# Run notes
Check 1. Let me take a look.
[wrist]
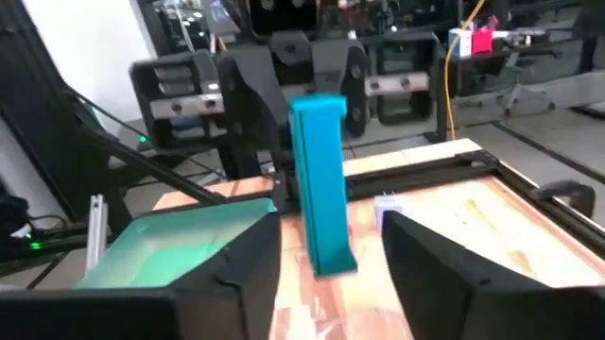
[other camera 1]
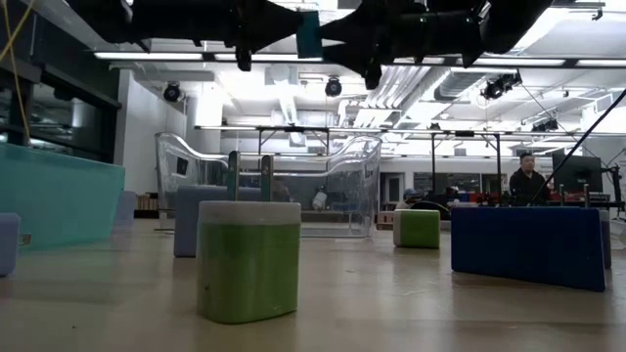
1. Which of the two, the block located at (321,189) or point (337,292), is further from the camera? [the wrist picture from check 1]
My answer is point (337,292).
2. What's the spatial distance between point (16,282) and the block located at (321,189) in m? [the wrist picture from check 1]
2.815 m or so.
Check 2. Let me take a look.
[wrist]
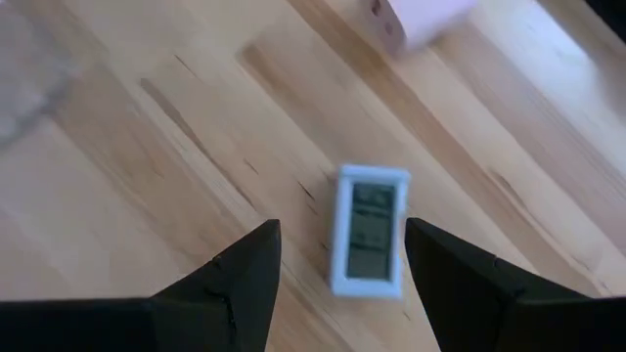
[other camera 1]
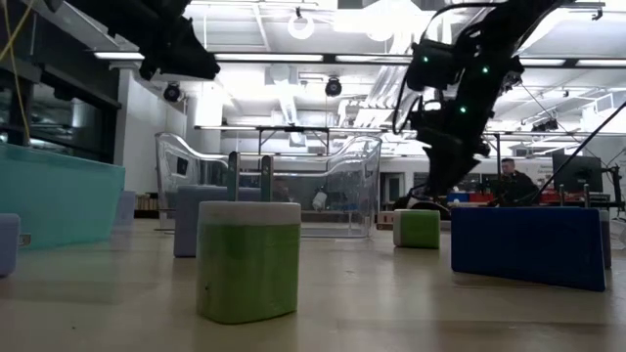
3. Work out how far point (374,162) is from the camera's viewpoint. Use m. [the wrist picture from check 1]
Estimated at 0.722 m.
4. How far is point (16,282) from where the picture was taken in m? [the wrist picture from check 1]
2.007 m, roughly.
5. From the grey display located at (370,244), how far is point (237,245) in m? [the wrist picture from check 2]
About 0.082 m apart.
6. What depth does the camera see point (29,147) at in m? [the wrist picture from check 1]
The camera is 2.259 m from point (29,147).
